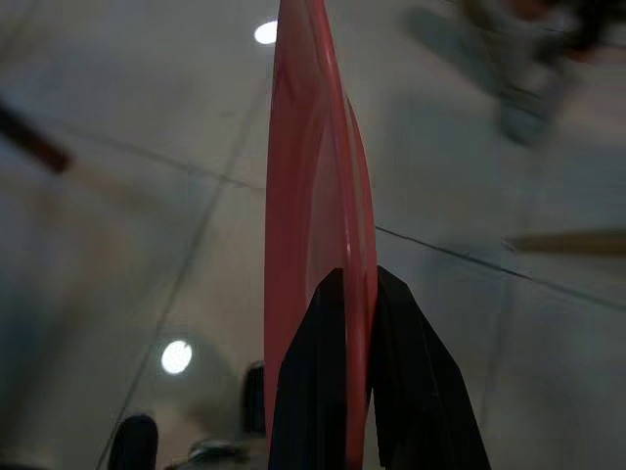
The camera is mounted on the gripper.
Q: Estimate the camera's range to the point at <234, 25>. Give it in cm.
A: 86.9 centimetres
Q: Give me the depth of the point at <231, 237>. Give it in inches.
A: 28.9 inches
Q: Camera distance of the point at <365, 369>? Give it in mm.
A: 72 millimetres
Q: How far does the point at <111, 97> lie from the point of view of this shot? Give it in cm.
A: 83.0 centimetres
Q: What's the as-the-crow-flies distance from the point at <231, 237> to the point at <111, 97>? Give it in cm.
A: 41.4 centimetres
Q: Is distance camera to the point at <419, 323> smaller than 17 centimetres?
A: yes
